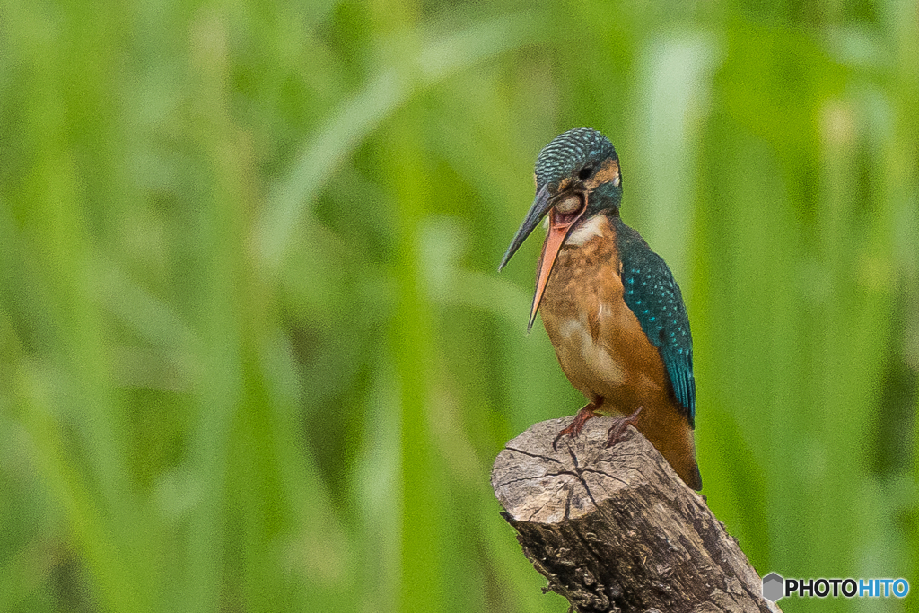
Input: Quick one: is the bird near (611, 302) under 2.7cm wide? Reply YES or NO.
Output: NO
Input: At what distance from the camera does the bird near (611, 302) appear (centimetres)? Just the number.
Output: 49.0
